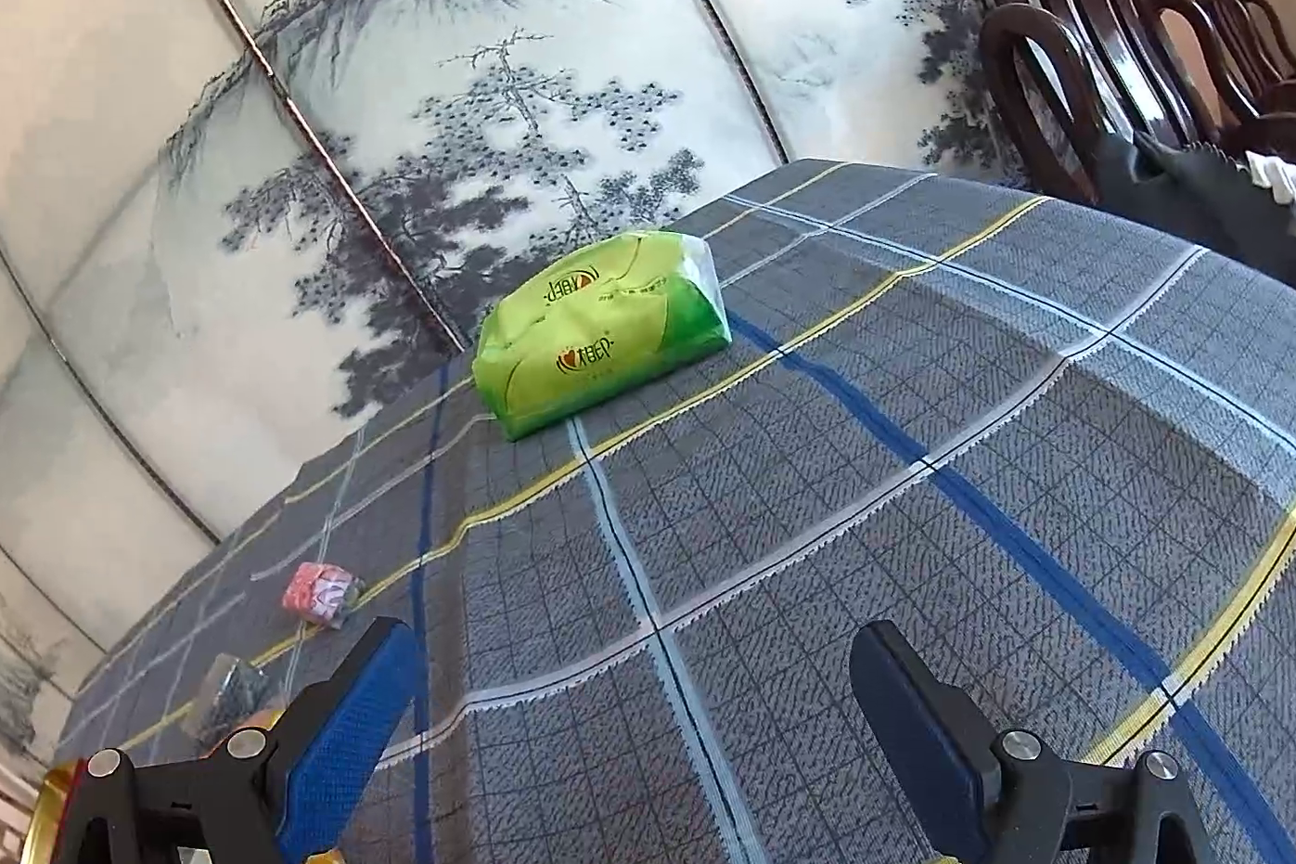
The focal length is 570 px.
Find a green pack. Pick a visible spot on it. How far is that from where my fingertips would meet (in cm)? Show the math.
Where the fingertips would meet: pixel (636, 620), depth ≈ 12.9 cm
Green pack: pixel (626, 310), depth ≈ 28.0 cm
Forward = object depth - fingertip depth = 28.0 - 12.9 = 15.1 cm
Right of the fingertips ≈ -0.4 cm
Down from the fingertips ≈ -11.3 cm
Distance = sqrt(forward^2 + right^2 + down^2) = sqrt(15.1^2 + (-0.4)^2 + (-11.3)^2) = 18.9 cm
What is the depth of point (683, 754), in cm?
14.2
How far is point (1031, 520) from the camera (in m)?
0.14
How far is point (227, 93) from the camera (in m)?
0.42
